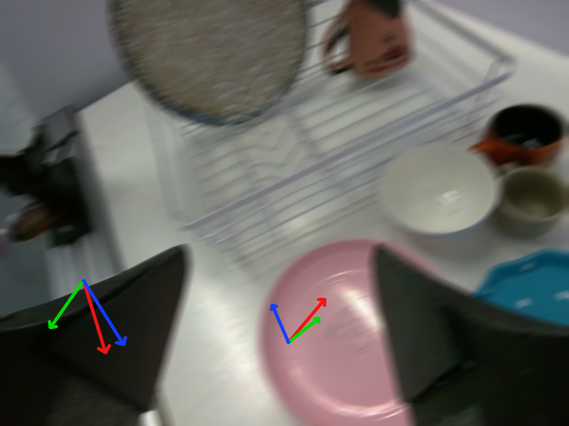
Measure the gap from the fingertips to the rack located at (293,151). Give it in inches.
15.6

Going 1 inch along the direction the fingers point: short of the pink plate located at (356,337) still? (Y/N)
Y.

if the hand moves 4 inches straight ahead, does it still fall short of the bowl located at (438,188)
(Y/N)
Y.

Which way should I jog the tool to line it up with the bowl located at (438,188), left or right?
right

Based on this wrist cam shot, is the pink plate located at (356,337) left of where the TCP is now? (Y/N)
N.

